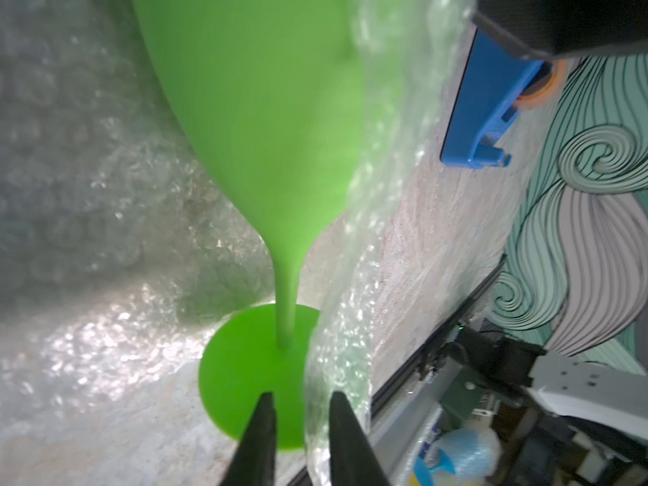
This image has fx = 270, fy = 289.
Question: Now find how far the blue tape dispenser seen at column 481, row 105 is from the wrap seen at column 43, row 211. (Unit: centimetres)
Answer: 26.4

Question: what is distance of the blue tape dispenser seen at column 481, row 105 to the camera
(Unit: centimetres)
Answer: 21.8

Question: What's the distance to pixel column 95, row 324 from the camera position (centimetres)?
Answer: 9.7

Question: Report the depth value at the wrap seen at column 43, row 211. (Unit: centimetres)
Answer: 7.7

Question: quick q: pixel column 159, row 237 under 20 cm from the cam?
Answer: Yes.

Question: Distance of pixel column 86, row 33 from the lens (centimetres)?
Answer: 7.2

Question: Pixel column 261, row 262 is how far from the camera (centimetres)?
Answer: 14.5

